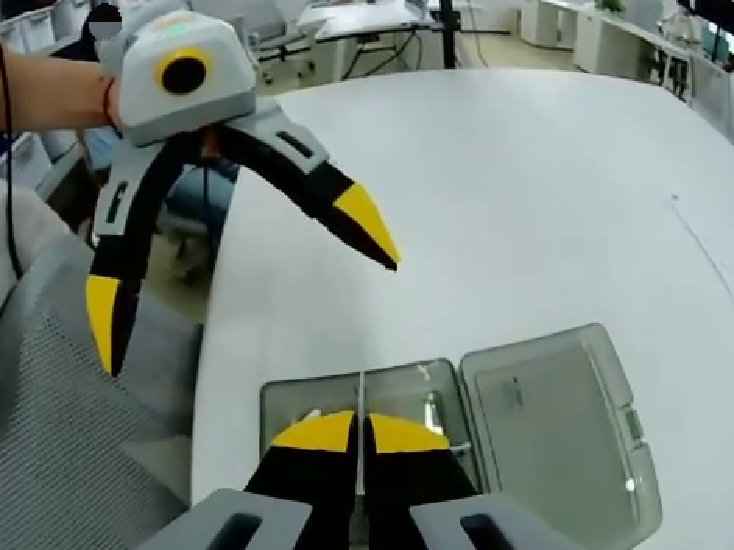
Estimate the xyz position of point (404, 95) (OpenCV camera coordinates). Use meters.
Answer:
(0.067, -0.313, 0.515)

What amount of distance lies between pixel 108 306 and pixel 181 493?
0.17 metres

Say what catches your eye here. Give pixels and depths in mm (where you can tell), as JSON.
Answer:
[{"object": "box", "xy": [299, 405], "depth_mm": 195}, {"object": "mesh chair", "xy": [50, 479]}, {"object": "divider", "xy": [360, 394]}]

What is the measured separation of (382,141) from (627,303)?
35.3 cm

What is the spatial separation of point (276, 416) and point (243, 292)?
0.14 metres

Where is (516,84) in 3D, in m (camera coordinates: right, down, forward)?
(0.298, -0.374, 0.526)

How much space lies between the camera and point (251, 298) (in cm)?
28.2

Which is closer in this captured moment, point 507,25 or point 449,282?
point 449,282

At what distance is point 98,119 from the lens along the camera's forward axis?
17.3 cm

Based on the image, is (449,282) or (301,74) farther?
(301,74)

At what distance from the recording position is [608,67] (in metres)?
2.24

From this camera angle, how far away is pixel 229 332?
0.860ft

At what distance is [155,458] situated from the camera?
18.7 cm

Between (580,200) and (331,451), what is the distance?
36.4 cm

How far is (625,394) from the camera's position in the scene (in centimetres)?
15.7

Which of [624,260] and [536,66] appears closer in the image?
[624,260]

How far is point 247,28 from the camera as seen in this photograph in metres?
2.54

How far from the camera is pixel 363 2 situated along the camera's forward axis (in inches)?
78.49
